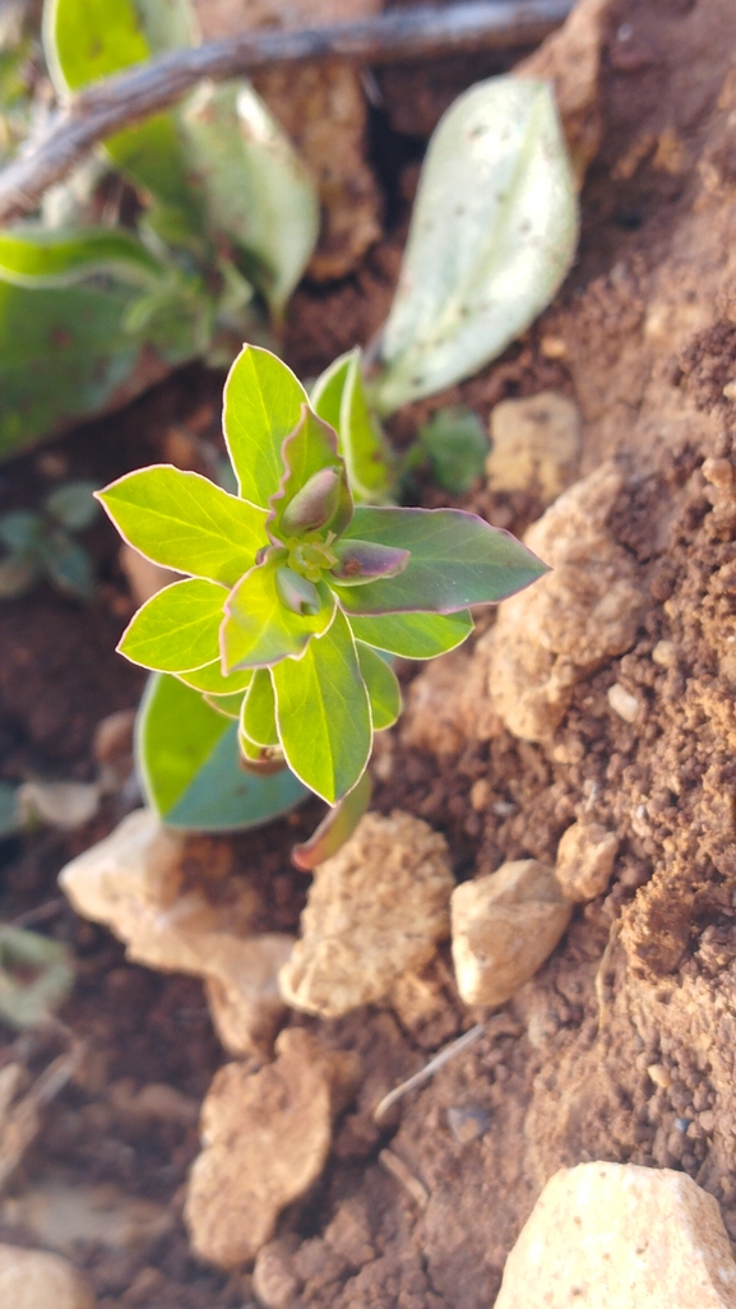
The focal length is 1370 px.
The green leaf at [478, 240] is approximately 3.6 cm in width.
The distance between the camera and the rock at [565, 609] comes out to 24.4 cm.
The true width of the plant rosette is 5.7 cm.
